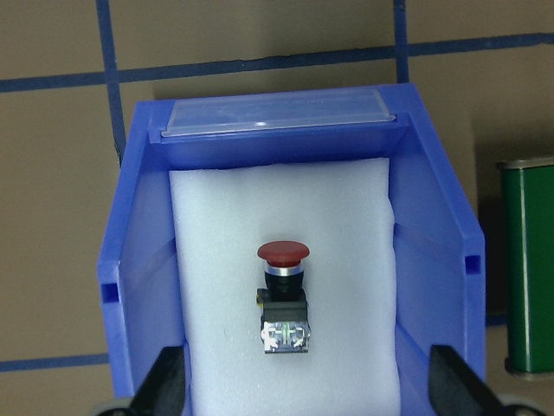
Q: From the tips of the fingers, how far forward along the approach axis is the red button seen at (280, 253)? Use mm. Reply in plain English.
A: Along the tool axis, the red button seen at (280, 253) sits beyond the tool tip by 126 mm.
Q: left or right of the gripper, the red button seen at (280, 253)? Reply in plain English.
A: To grasp the red button seen at (280, 253), the jaws have to slide left.
